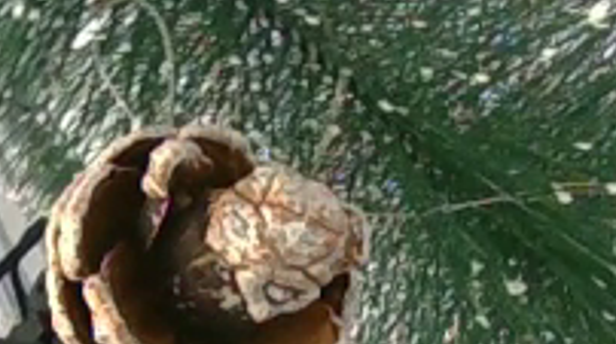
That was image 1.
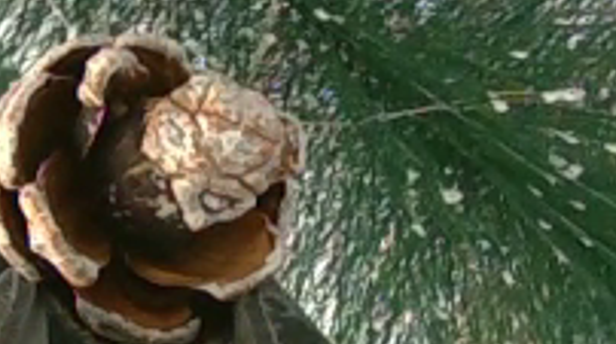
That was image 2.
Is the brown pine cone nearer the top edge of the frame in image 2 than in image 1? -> yes
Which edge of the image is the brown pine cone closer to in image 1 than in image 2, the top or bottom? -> bottom
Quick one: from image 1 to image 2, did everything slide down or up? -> up
